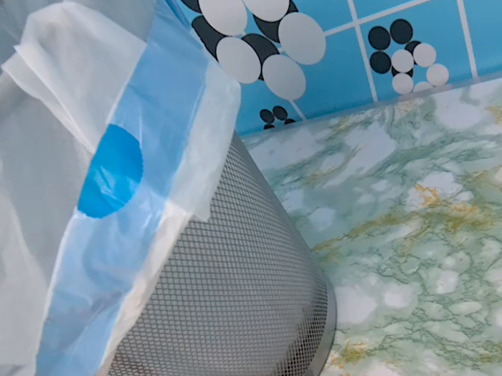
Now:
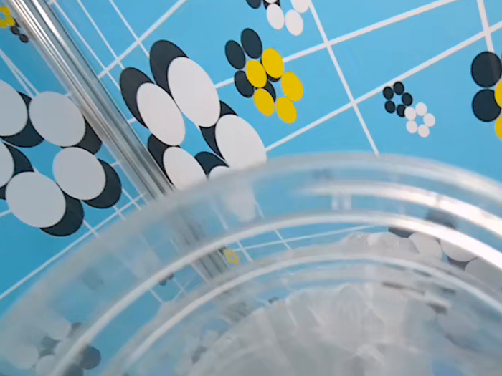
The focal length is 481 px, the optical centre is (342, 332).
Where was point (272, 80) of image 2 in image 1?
out of view
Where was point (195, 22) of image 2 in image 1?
out of view
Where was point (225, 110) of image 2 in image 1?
out of view
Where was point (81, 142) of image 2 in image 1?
out of view
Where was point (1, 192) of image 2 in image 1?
out of view
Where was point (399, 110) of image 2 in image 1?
out of view
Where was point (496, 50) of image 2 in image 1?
out of view
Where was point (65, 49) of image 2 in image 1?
out of view
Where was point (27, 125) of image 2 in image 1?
out of view
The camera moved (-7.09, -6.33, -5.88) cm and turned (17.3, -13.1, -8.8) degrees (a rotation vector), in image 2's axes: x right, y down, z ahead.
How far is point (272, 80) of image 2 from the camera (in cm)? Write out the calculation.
In image 1: out of view, so can't triangulate
Depth by eye ≈ 62.4 cm
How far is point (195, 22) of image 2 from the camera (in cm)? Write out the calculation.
In image 1: out of view, so can't triangulate
Depth by eye ≈ 62.1 cm
